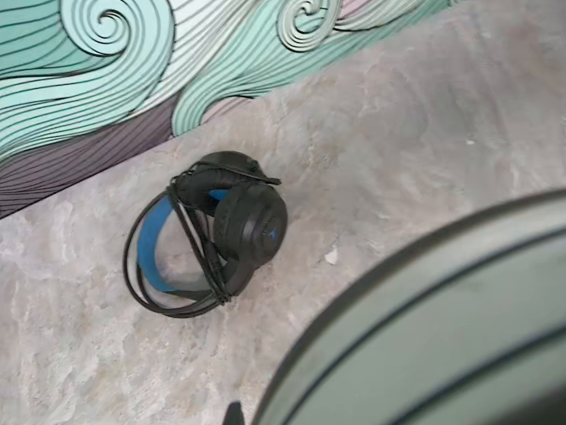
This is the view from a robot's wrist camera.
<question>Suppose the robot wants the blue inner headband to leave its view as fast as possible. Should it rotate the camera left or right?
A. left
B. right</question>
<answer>B</answer>
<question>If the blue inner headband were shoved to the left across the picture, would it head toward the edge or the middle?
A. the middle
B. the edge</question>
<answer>B</answer>
